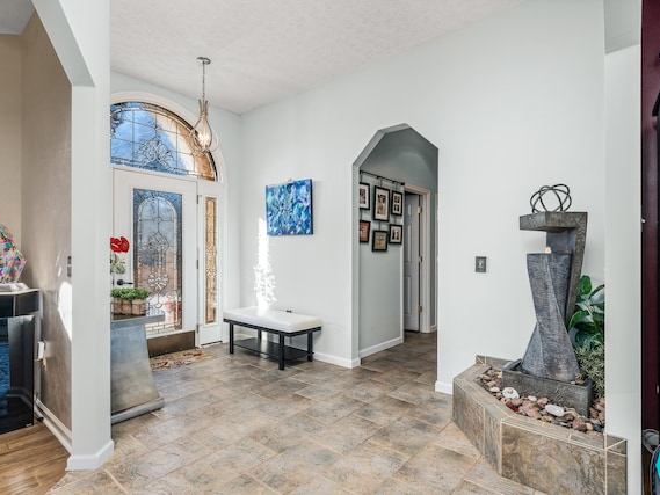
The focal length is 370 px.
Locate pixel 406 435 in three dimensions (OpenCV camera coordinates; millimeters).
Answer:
(520, 1272, 2512)

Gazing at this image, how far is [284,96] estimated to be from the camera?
4612 mm

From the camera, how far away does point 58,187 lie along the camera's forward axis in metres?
2.41

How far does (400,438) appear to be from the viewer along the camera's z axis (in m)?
2.47

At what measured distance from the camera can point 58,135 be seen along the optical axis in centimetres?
243

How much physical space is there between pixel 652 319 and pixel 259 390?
9.52ft

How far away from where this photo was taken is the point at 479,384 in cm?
258

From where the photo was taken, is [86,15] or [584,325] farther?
[584,325]

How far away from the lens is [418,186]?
210 inches

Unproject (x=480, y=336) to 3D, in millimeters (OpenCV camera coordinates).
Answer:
(1246, 737, 3054)

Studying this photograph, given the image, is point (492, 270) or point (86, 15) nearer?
point (86, 15)

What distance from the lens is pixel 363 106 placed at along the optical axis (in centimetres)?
387

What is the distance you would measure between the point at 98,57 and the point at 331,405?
9.42ft

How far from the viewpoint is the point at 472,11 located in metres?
2.92

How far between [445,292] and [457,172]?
105 centimetres

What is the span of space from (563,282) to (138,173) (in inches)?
165

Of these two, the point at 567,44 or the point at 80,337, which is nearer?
the point at 80,337

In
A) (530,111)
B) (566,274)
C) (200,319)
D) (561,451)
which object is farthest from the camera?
(200,319)

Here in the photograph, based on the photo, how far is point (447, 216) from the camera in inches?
128

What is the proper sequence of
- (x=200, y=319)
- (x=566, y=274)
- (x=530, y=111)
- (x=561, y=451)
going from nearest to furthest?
1. (x=561, y=451)
2. (x=566, y=274)
3. (x=530, y=111)
4. (x=200, y=319)

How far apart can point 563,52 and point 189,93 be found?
12.8 feet

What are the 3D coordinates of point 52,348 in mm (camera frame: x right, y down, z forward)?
(-1909, 695, 2585)

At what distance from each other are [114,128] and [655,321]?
498cm
